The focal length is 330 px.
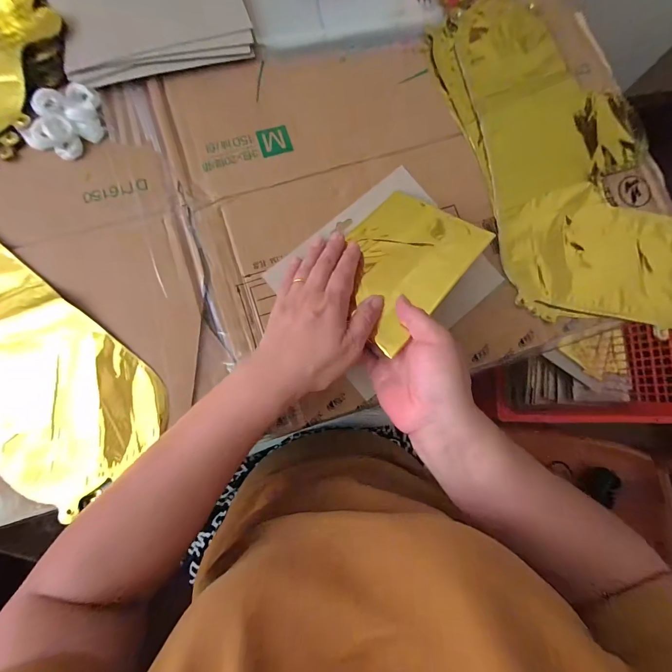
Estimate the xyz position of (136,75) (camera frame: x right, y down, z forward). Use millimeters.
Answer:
(-220, -287, 367)

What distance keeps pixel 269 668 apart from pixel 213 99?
0.478m

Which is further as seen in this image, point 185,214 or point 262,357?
point 185,214

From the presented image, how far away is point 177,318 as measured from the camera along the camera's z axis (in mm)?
329

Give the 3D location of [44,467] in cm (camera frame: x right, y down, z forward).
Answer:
(-25.9, 11.6, 29.5)

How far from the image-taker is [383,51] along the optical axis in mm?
388

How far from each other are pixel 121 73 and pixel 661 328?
0.643 metres

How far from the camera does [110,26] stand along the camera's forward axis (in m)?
0.432

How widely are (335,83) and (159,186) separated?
228 millimetres

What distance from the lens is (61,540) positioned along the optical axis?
0.220 meters

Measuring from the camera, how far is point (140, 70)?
1.209ft

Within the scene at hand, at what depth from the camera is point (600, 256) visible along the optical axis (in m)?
0.356

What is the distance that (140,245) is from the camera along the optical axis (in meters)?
0.334

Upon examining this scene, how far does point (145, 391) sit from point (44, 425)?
9.4cm

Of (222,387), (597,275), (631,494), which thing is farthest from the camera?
(631,494)

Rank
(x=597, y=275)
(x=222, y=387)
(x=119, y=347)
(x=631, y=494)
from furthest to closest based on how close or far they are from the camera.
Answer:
(x=631, y=494)
(x=597, y=275)
(x=119, y=347)
(x=222, y=387)

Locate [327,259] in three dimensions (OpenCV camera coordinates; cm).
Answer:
(-0.8, -7.2, 31.1)

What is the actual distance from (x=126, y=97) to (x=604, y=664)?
57.3 cm

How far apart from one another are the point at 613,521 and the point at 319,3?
76.2 centimetres

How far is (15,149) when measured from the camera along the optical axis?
1.155 ft

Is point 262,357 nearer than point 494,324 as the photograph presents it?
Yes

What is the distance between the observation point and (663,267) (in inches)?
13.98

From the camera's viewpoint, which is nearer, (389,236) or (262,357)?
(262,357)
